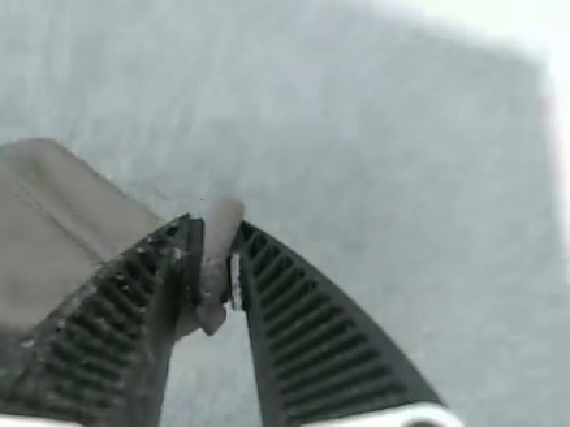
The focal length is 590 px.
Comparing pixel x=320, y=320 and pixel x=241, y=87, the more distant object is pixel x=241, y=87.
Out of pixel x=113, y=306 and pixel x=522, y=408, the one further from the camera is pixel x=522, y=408.
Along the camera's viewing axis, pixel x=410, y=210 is 42.0cm out.
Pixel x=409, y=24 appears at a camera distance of 46.3cm.
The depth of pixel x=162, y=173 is 34.1cm.
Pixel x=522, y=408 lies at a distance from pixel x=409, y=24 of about 28.6cm.
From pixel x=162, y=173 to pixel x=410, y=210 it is 17.8cm.
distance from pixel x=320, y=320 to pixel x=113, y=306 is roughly 3.7cm
